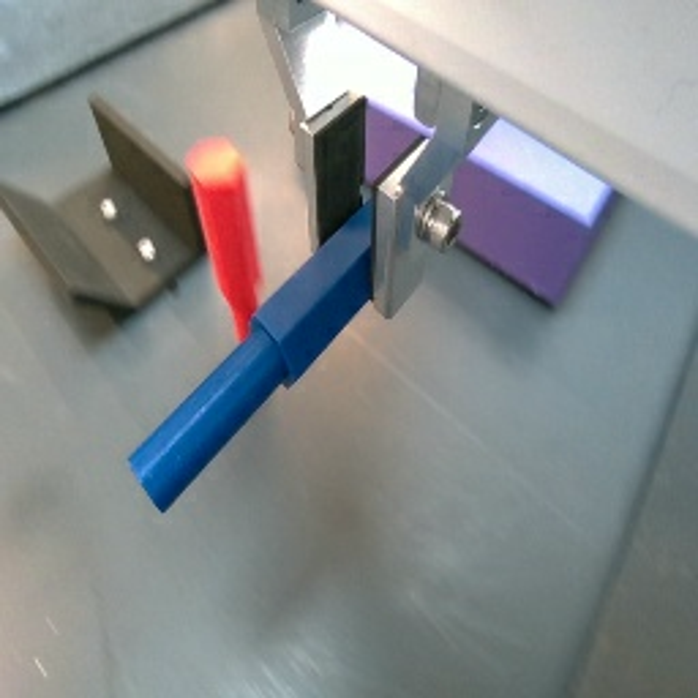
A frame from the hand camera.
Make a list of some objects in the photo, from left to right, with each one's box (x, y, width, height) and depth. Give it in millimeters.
black metal bracket: [0, 98, 204, 216], 300 mm
red plastic peg: [185, 139, 77, 202], 175 mm
purple block: [365, 106, 248, 199], 248 mm

